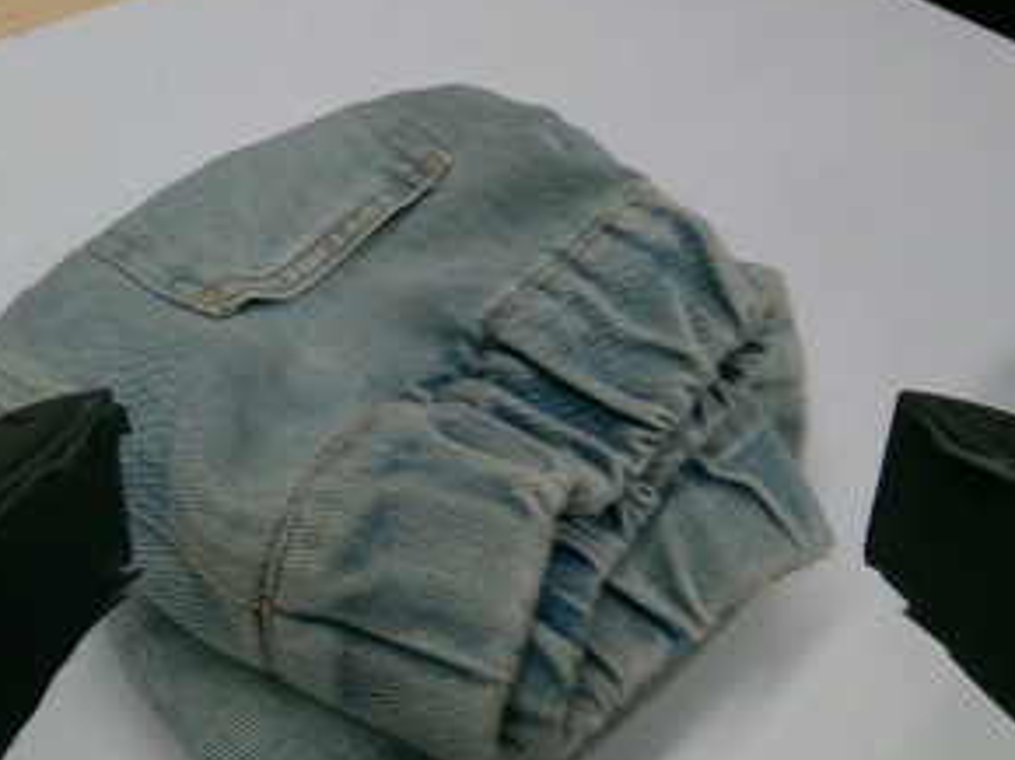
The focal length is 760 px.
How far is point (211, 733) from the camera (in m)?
0.15
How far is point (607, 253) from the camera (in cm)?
17.1
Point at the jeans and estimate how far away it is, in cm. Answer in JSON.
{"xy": [435, 457], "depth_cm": 13.6}
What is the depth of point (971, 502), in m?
0.07
